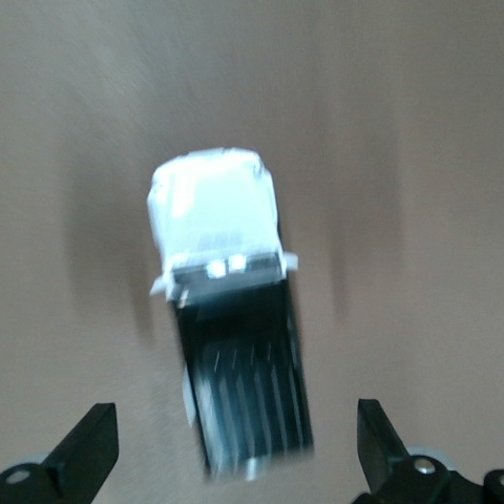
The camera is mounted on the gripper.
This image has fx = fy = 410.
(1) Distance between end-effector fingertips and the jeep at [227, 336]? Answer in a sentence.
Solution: The distance from the fingertips to the jeep at [227, 336] is 0.036 m.
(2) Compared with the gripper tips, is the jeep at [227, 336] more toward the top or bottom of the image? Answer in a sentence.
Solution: The jeep at [227, 336] is closer to the top edge than the gripper tips.
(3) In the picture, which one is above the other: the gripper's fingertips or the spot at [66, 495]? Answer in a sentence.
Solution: The gripper's fingertips appear above the spot at [66, 495] in the picture.
